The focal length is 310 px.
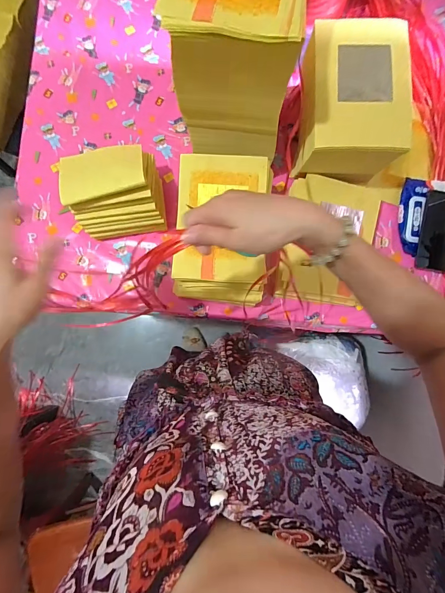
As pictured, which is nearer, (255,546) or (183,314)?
(255,546)

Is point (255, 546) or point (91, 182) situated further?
point (91, 182)

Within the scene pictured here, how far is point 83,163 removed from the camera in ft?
1.843

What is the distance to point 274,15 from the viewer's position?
35.6 centimetres

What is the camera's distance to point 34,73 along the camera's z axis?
68.3 centimetres

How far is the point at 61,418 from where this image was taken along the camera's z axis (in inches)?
51.63

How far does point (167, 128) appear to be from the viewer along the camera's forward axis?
0.694 m

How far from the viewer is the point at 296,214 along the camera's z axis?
26.6cm

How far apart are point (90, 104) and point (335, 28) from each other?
51.6cm

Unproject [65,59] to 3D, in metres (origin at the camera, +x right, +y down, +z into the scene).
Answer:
(-0.351, -0.529, 0.691)

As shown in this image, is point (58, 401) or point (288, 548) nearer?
point (288, 548)

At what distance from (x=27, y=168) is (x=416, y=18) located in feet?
3.086

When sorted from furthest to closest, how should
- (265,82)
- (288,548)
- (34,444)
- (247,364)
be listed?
(34,444), (247,364), (265,82), (288,548)

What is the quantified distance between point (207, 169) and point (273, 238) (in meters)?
0.340

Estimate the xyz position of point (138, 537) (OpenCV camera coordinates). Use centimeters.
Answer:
(-5.3, 15.2, 19.5)

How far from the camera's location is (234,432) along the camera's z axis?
0.278m

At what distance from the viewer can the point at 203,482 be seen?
8.80 inches

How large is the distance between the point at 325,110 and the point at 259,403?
19.01 inches

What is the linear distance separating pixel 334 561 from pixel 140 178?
1.793 ft

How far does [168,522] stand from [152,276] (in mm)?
497

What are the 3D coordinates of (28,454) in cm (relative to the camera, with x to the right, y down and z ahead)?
(-75.8, 61.7, 120.8)

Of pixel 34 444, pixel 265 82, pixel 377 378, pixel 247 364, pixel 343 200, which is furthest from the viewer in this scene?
pixel 34 444

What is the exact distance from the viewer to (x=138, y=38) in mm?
710
